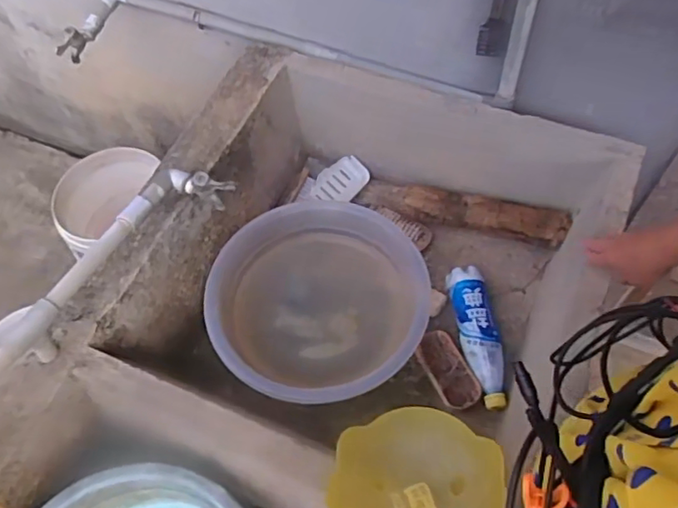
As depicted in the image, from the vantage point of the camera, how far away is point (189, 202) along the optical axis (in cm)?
92.2

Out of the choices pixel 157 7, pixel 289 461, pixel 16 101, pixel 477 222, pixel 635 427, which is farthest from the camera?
pixel 16 101

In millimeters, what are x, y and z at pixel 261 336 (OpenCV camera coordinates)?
(-124, 132, 954)

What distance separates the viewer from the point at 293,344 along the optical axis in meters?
0.967

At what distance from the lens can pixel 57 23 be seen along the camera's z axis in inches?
55.47

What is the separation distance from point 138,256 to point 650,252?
675 mm

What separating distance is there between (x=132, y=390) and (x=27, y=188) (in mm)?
1420

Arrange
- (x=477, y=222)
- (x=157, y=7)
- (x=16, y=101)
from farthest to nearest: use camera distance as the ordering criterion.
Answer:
1. (x=16, y=101)
2. (x=157, y=7)
3. (x=477, y=222)

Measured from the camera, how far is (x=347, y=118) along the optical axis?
1105 millimetres

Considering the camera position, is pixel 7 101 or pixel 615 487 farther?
pixel 7 101

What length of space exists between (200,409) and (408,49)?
69.1 centimetres

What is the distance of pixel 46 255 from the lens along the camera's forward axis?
72.09 inches

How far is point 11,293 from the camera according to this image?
5.686ft

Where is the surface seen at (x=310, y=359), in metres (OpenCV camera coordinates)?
(-0.046, 0.170, 0.959)

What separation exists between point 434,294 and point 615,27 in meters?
0.489

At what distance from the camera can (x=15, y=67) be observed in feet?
5.443

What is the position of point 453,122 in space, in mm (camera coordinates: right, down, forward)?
(200, -230, 1033)

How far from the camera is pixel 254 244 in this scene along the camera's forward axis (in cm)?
101.4

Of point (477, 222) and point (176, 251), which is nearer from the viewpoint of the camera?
point (176, 251)

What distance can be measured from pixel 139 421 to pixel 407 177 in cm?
64.7

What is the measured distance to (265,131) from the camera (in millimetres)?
1055

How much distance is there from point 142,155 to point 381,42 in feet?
2.666

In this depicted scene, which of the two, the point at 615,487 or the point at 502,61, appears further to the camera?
the point at 502,61
